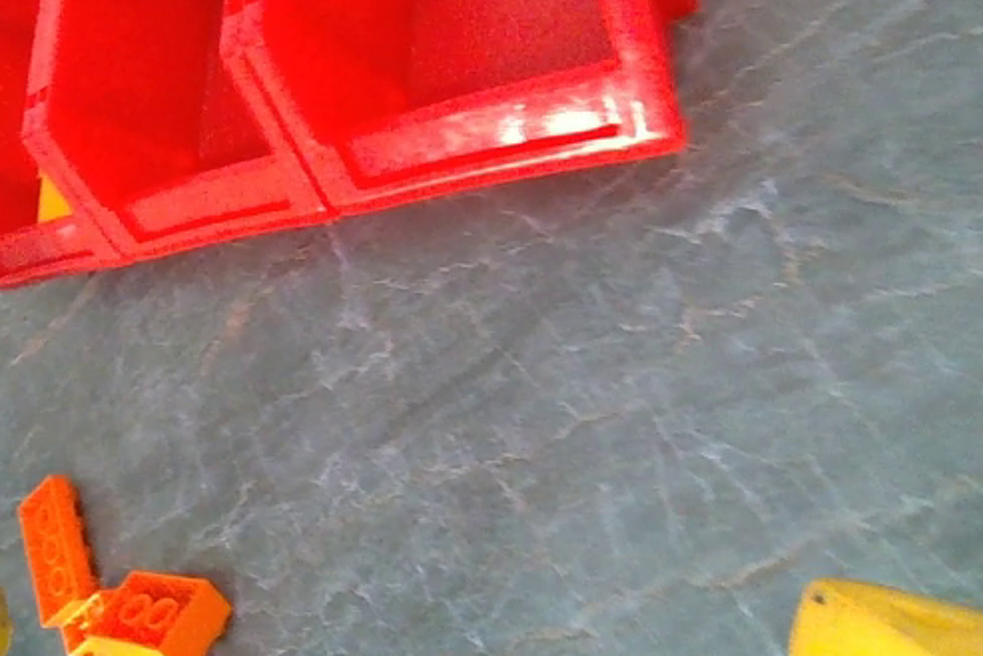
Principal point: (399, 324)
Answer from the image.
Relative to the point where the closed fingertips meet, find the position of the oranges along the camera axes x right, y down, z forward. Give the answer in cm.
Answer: [-10.1, 8.5, 20.0]
